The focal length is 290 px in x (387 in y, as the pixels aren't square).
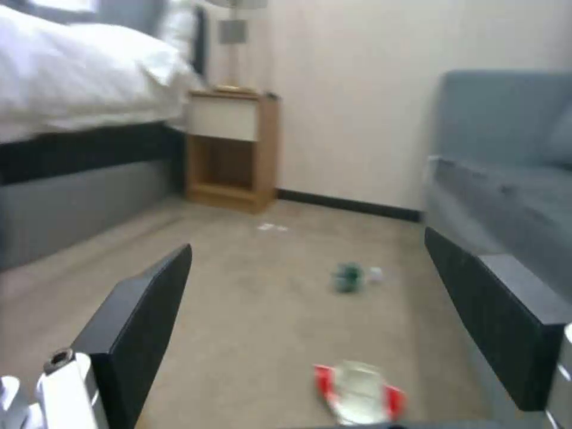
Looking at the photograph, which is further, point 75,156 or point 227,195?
point 227,195

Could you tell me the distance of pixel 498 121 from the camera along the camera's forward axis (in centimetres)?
124.6

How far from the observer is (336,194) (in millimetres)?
1685

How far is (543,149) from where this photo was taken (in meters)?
1.172

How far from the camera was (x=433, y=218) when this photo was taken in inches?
42.91

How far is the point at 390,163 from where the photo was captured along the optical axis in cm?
157.4

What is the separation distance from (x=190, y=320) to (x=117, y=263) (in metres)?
0.393

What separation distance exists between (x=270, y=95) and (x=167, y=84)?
0.561m

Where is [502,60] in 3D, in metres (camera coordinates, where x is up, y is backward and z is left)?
(0.528, -1.354, -1.008)

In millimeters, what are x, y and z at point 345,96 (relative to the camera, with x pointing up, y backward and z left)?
(467, -1586, -320)

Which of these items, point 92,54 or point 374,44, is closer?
point 92,54

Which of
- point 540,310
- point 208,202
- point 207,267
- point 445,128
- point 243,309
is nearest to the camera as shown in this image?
point 540,310

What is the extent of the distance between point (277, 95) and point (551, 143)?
124.7cm

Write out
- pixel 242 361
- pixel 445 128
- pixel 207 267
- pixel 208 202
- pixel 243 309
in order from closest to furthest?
pixel 242 361, pixel 243 309, pixel 207 267, pixel 445 128, pixel 208 202

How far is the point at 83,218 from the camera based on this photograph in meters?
1.056

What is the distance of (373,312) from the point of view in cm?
81.8

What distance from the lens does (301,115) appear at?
167.3cm

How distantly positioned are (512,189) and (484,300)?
55.6 centimetres

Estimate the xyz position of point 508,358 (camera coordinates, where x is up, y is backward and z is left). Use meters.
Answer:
(-0.032, -0.084, -0.064)

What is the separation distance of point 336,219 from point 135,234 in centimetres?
93.8

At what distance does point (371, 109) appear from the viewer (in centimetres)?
155.8

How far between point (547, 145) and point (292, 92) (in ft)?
3.803

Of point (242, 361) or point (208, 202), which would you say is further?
point (208, 202)
